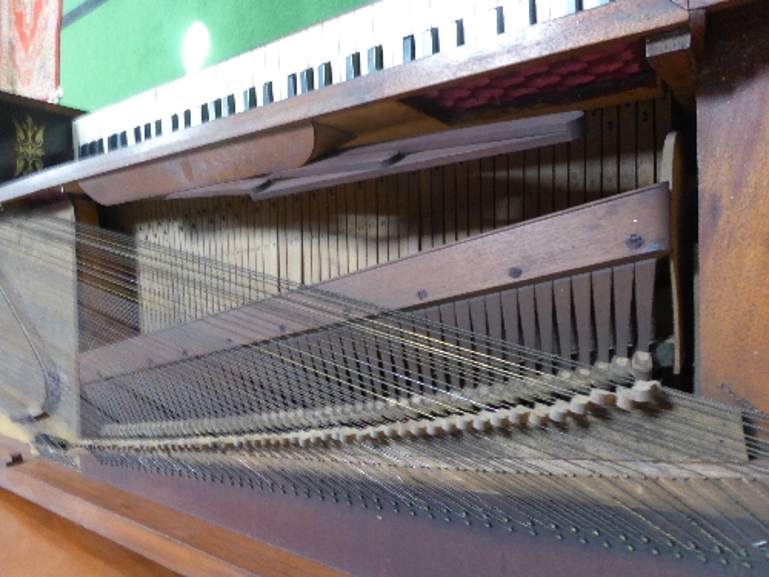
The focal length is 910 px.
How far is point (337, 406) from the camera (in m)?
1.21
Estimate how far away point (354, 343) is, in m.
1.18
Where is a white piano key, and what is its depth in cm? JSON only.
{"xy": [331, 48], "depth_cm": 119.7}
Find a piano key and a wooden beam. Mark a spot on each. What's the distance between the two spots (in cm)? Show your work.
Piano key: at (346, 48), depth ≈ 117.4 cm
Wooden beam: at (416, 280), depth ≈ 107.9 cm
Gap in the image plane ≈ 31.1 cm
Depth gap = 117.4 - 107.9 = 9.5 cm
Total distance = √(gap in the image plane² + depth gap²) = √(31.1² + 9.5²) = 32.5 cm
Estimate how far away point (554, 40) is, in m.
0.94
